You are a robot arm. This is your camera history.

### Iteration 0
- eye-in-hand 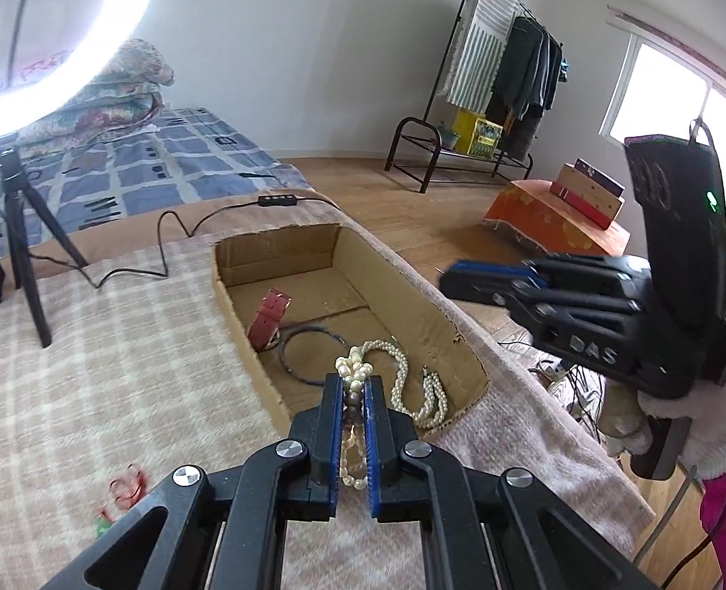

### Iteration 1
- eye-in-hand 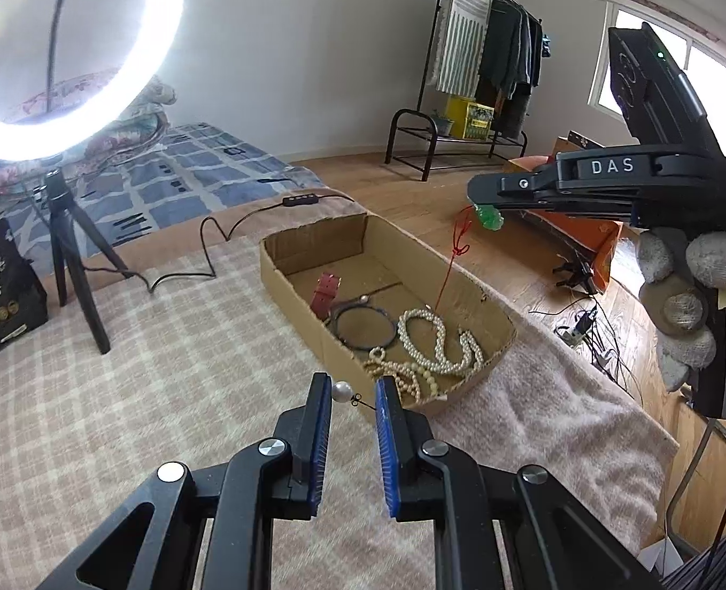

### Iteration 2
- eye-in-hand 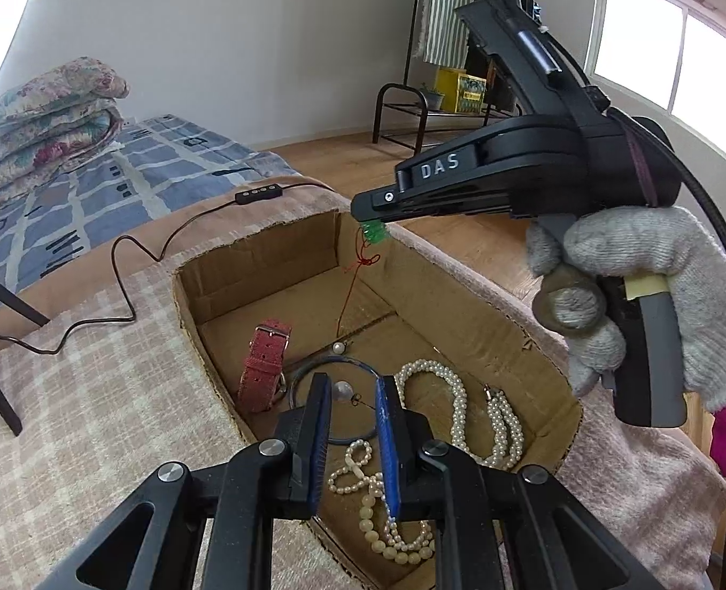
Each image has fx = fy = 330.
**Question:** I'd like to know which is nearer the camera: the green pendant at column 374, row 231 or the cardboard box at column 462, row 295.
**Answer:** The green pendant.

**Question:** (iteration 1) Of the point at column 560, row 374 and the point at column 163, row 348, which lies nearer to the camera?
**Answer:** The point at column 163, row 348.

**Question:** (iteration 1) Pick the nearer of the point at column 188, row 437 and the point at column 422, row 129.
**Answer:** The point at column 188, row 437.

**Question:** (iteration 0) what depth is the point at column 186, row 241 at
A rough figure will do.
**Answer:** 40cm.

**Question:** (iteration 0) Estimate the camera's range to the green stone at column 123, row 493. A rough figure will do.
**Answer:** 16cm.

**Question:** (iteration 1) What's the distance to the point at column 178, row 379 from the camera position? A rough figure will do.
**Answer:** 27cm.

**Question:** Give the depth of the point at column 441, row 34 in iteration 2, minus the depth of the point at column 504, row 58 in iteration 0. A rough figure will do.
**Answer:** -24cm.

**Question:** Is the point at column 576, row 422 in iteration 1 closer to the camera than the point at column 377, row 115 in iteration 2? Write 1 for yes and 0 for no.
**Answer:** 1

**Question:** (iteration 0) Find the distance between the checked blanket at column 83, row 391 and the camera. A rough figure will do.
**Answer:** 20cm.

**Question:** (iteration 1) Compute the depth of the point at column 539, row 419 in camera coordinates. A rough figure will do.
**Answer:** 29cm.

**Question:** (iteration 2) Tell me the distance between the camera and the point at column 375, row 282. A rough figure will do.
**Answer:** 30cm.

